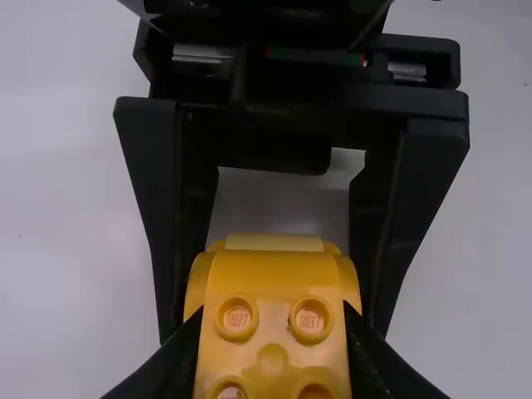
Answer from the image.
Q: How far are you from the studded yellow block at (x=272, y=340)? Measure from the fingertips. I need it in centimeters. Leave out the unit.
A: 2.5
